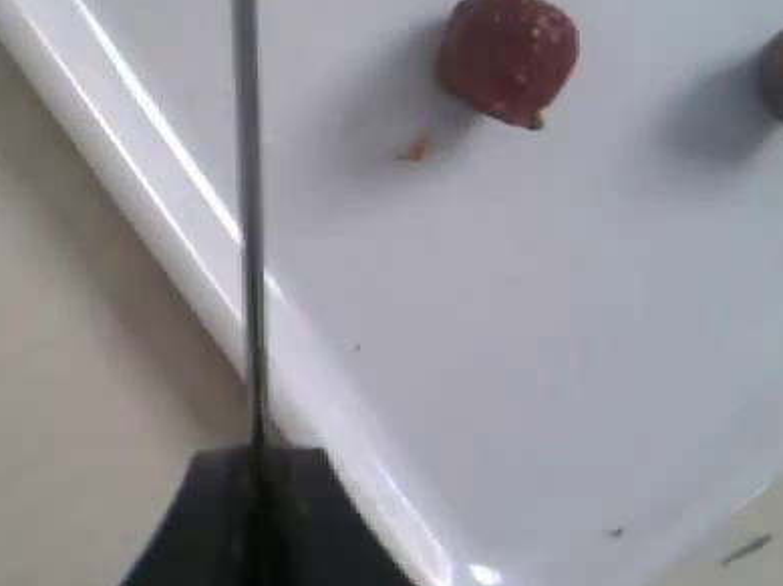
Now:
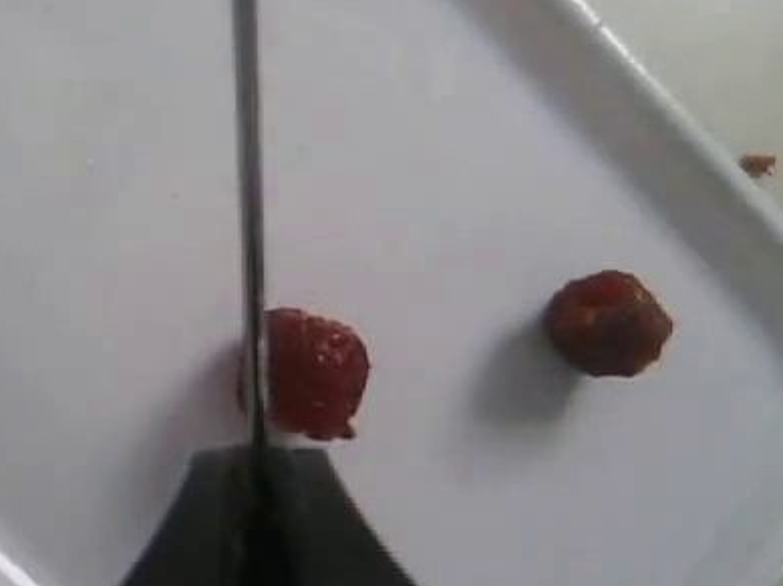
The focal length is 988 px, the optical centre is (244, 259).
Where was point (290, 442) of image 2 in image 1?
[478, 124]
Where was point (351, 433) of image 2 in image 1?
[539, 125]
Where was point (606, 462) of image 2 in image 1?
[779, 213]
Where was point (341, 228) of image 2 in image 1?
out of view
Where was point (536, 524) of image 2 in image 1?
[693, 256]
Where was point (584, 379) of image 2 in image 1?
[779, 128]
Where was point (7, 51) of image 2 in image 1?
out of view
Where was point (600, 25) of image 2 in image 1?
out of view
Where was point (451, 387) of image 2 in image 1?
[645, 109]
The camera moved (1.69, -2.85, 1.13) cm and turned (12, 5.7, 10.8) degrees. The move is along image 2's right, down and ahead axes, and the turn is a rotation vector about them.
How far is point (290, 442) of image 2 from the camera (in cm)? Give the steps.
Match in image 1: (478, 124)
Lens distortion: small
With the camera's turn undone = (478, 124) rotated by (-12, -5.7, -10.8) degrees = (365, 300)
Shift in y = 300 - 442 = -142 px
Pixels from centre = 300 - 259 = 41 px
Depth = (focal length × move down - pixels from centre × move ahead) / shift = (988 × (-2.85) - 41 × 1.13) / (-142) = (-2815.8 - 46.33) / (-142) = -2862.13 / (-142) = 20.2 cm
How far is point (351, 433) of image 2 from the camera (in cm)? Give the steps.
Match in image 1: (539, 125)
Lens distortion: small
With the camera's turn undone = (539, 125) rotated by (-12, -5.7, -10.8) degrees = (422, 290)
Shift in y = 290 - 433 = -143 px
Pixels from centre = 290 - 259 = 31 px
Depth = (focal length × move down - pixels from centre × move ahead) / shift = (988 × (-2.85) - 31 × 1.13) / (-143) = (-2815.8 - 35.03) / (-143) = -2850.83 / (-143) = 19.9 cm
